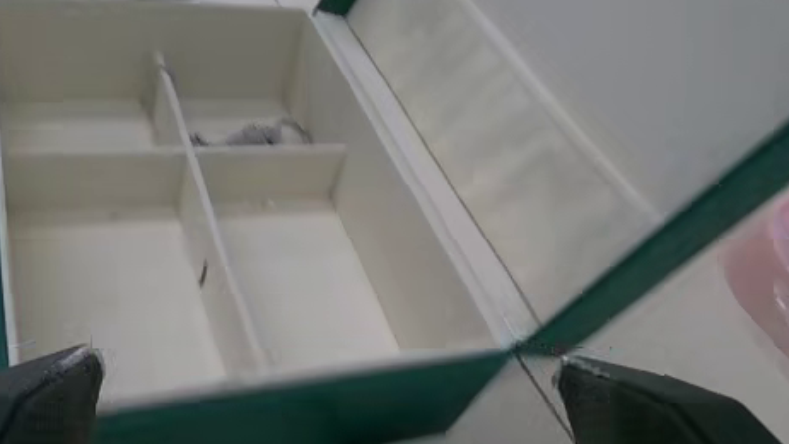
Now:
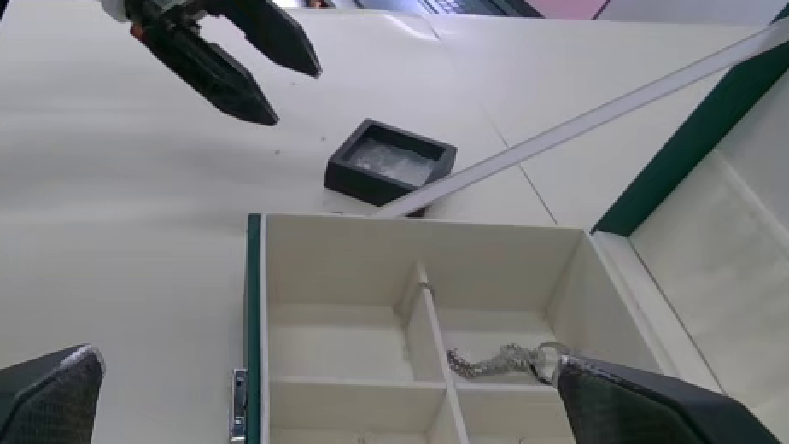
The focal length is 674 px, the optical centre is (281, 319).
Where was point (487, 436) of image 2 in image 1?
[232, 201]
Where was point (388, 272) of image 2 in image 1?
[126, 60]
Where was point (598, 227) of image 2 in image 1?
[319, 8]
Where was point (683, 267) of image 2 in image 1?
[389, 36]
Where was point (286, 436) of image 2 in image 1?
[34, 216]
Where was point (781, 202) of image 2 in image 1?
out of view
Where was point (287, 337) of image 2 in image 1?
[28, 128]
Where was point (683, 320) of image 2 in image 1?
[391, 83]
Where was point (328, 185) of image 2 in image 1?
out of view
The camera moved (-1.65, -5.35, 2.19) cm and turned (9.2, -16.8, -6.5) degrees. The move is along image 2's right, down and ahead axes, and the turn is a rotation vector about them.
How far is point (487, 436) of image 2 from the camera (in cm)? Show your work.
Match in image 1: (232, 201)
Lens distortion: small
Without the rotation = (232, 201) rotated by (-9.2, 16.8, 6.5) degrees = (439, 316)
Disparity in y = 316 − 436 = -120 px
Pixels from centre = 316 − 319 = -3 px
Depth = (focal length × move down − pixels from centre × move ahead) ÷ disparity = (674 × (-5.35) − (-3) × 2.19) ÷ (-120) = (-3605.9 − (-6.57)) ÷ (-120) = -3599.33 ÷ (-120) = 30.0 cm
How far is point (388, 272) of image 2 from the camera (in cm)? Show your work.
Match in image 1: (126, 60)
Lens distortion: small
Without the rotation = (126, 60) rotated by (-9.2, 16.8, 6.5) degrees = (351, 178)
Disparity in y = 178 − 272 = -94 px
Pixels from centre = 178 − 319 = -141 px
Depth = (focal length × move down − pixels from centre × move ahead) ÷ disparity = (674 × (-5.35) − (-141) × 2.19) ÷ (-94) = (-3605.9 − (-308.79)) ÷ (-94) = -3297.11 ÷ (-94) = 35.1 cm
